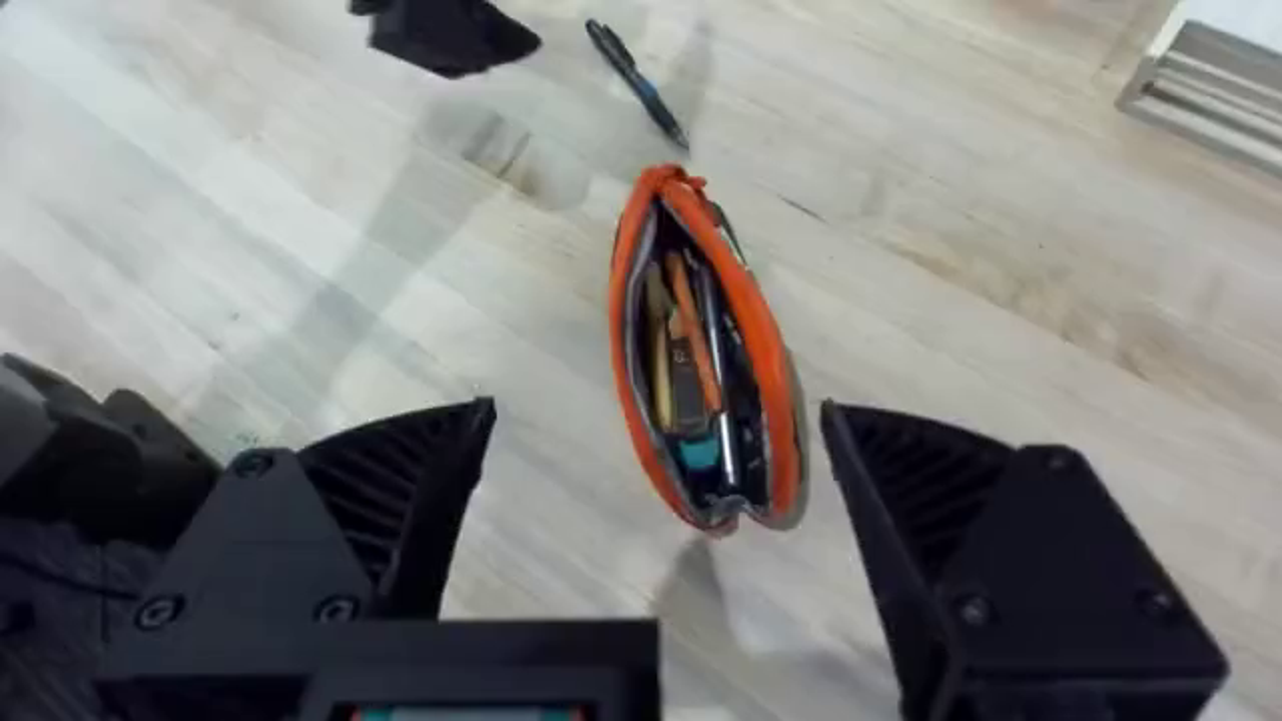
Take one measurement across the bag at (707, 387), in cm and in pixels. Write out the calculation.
Physical size ≈ 20.6 cm
Edges: (645, 170), (742, 509)
Size in the image = sqrt((742 - 645)^2 + (509 - 170)^2) = 353 px
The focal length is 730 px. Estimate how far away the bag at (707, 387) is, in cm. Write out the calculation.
Distance from the camera = focal length * physical size / size in the image = 730 * 20.6 / 353 = 42.6 cm
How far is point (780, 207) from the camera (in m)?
0.512
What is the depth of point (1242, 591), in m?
0.395
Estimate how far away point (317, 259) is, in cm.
56.6
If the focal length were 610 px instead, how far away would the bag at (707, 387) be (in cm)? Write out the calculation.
Distance from the camera = focal length * physical size / size in the image = 610 * 20.6 / 353 = 35.6 cm
